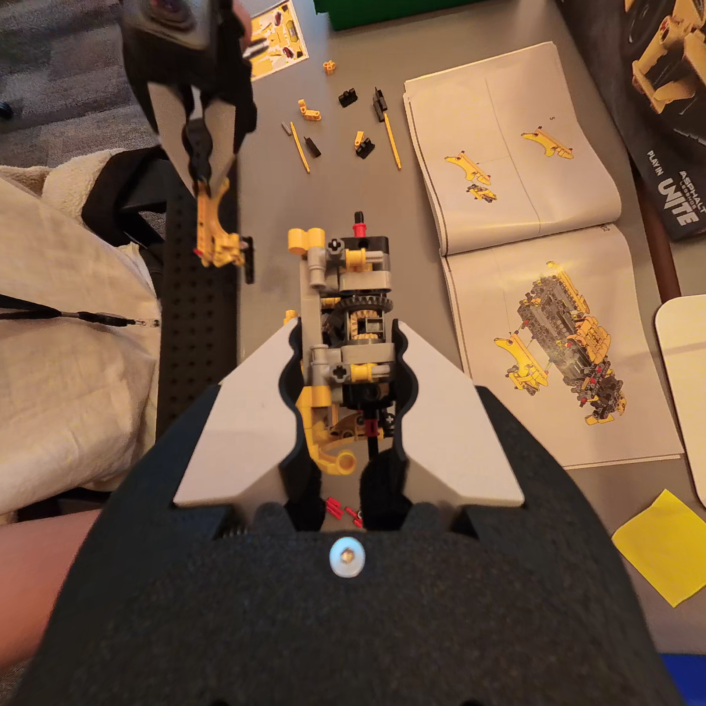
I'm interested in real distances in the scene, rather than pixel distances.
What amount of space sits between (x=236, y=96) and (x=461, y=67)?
1.096 ft

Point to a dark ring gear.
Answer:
[364,304]

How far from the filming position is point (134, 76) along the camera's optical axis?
0.226 metres

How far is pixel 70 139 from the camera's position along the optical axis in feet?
4.628

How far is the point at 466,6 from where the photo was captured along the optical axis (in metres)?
0.415

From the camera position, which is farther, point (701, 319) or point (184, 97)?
point (701, 319)

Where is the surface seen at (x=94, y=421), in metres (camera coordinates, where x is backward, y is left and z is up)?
(-0.334, 0.291, -0.078)

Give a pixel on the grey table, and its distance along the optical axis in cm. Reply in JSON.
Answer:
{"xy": [275, 191], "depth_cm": 41.9}

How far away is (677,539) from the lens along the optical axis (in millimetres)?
289

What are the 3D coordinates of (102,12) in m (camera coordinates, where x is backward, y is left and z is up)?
(-1.508, 1.278, 1.734)

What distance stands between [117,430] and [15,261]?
0.647 ft

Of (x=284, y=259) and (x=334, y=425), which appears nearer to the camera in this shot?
(x=334, y=425)

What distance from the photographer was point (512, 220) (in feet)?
1.101

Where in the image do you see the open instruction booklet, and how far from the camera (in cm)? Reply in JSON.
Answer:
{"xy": [535, 236], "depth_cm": 34.1}

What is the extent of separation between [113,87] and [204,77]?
1966mm

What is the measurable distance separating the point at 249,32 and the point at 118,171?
0.365 metres

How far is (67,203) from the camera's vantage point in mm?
481

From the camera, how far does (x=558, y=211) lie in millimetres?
331

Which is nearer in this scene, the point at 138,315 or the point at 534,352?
the point at 534,352

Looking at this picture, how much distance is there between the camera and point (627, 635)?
4.4 centimetres
